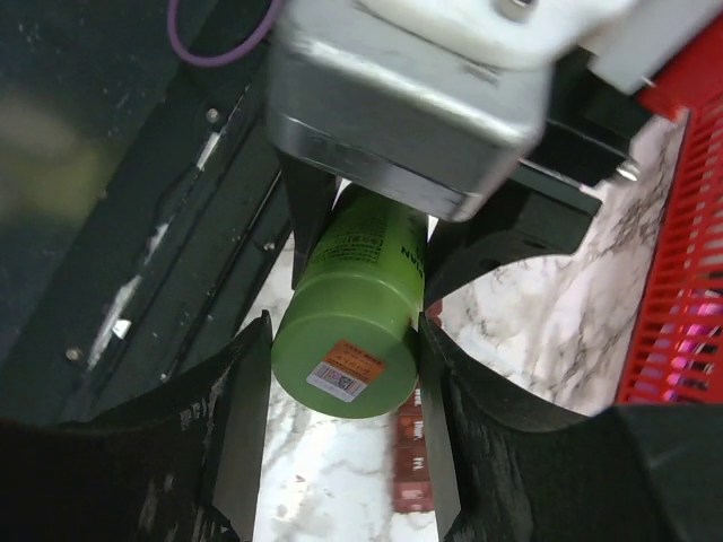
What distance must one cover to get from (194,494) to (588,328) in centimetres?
44.7

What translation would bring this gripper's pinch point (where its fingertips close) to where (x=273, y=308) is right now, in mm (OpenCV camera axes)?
(-75, 12, 251)

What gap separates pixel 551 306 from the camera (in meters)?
0.44

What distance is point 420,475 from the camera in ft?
1.26

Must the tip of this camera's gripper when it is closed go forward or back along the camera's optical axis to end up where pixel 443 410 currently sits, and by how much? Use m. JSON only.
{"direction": "back", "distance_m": 0.057}

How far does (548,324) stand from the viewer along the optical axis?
436mm

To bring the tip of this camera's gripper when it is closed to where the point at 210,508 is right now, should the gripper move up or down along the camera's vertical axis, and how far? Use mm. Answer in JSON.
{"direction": "down", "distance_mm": 23}

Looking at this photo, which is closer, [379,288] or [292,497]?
[379,288]

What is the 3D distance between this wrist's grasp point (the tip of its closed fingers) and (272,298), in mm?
263

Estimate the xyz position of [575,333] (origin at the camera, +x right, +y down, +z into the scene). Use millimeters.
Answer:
(210, 60, 439)

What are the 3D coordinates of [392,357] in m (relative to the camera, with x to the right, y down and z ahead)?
(0.009, 0.026, 0.138)

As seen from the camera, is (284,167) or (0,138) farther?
(0,138)

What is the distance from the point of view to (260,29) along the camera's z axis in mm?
406

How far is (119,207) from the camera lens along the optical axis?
0.39 m

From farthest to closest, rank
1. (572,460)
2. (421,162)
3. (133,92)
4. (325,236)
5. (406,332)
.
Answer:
(133,92) → (325,236) → (406,332) → (421,162) → (572,460)

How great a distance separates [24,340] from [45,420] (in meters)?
0.07

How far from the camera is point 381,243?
0.542ft

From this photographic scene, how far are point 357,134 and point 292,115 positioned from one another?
0.01 meters

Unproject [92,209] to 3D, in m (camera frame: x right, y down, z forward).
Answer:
(-0.237, -0.056, 0.383)

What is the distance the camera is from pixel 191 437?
0.232ft

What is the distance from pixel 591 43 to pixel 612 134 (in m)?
0.01

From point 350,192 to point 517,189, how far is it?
92 millimetres

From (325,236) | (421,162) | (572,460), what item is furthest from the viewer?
(325,236)

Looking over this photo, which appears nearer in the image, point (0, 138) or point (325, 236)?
point (325, 236)

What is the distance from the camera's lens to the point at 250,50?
40.9 centimetres

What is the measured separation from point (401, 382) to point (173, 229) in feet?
1.04

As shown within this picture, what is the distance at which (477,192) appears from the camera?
7.2 cm
